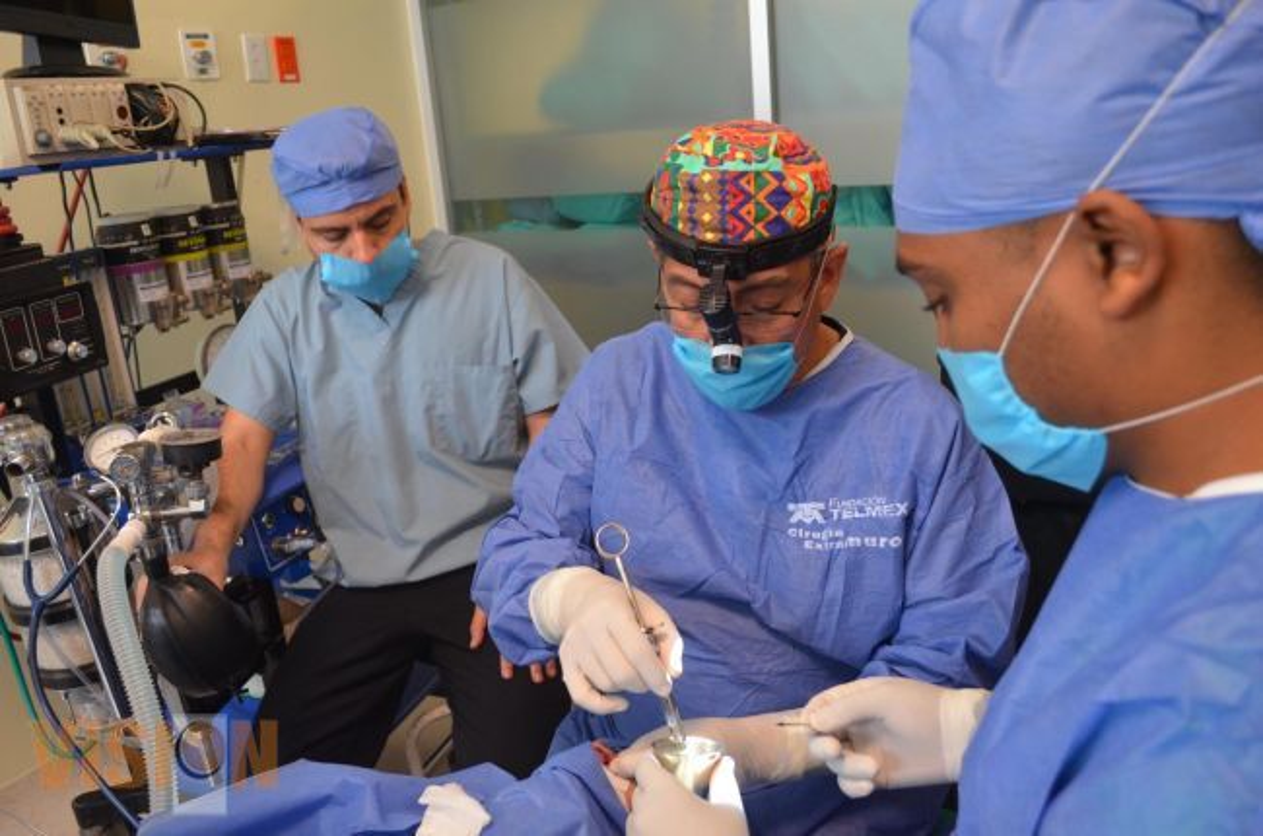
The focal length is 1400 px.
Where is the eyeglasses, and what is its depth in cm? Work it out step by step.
Pixel: (743, 315)
Endpoints: (655, 310), (809, 304)
Size in the image = sqrt((809 - 655)^2 + (310 - 304)^2) = 154 px
True size: about 15.0 cm
Depth = focal length * true size / size in the image = 1400 * 15.0 / 154 = 136.4 cm
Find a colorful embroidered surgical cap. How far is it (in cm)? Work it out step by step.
Pixel: (741, 183)
Endpoints: (651, 187), (828, 179)
Size in the image = sqrt((828 - 651)^2 + (187 - 179)^2) = 177 px
True size: about 16.7 cm
Depth = focal length * true size / size in the image = 1400 * 16.7 / 177 = 132.1 cm
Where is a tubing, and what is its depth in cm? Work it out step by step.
Pixel: (136, 663)
Endpoints: (113, 539), (164, 811)
Size in the image = sqrt((164 - 113)^2 + (811 - 539)^2) = 277 px
True size: about 27.3 cm
Depth = focal length * true size / size in the image = 1400 * 27.3 / 277 = 138.0 cm
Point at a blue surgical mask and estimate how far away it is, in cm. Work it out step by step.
Pixel: (1021, 422)
Endpoints: (939, 356), (1094, 483)
Size in the image = sqrt((1094 - 939)^2 + (483 - 356)^2) = 200 px
True size: about 14.2 cm
Depth = focal length * true size / size in the image = 1400 * 14.2 / 200 = 99.4 cm
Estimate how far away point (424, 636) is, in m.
1.843
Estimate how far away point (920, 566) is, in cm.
133.4
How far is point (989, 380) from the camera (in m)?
0.983
